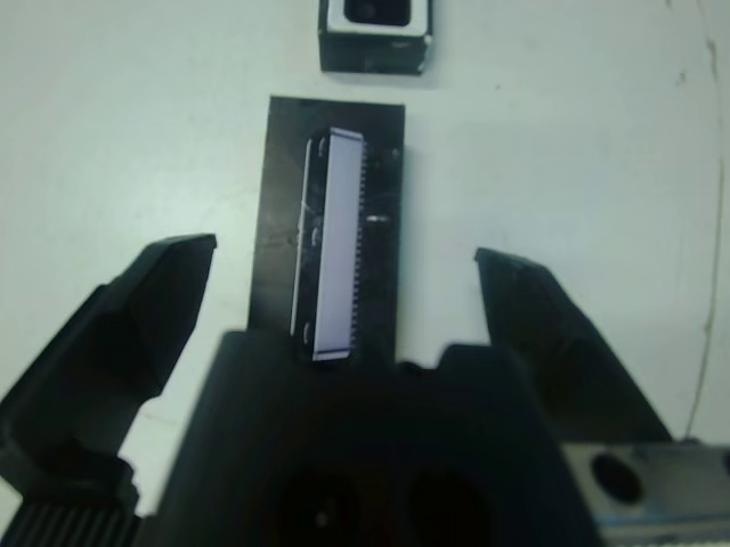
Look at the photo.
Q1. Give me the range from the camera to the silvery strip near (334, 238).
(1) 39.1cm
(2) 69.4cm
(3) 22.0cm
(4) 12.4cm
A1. (4) 12.4cm

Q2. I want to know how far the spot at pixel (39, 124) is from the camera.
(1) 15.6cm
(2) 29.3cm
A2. (1) 15.6cm

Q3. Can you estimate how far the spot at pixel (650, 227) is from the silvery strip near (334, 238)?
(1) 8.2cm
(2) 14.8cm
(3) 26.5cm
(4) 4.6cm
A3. (2) 14.8cm

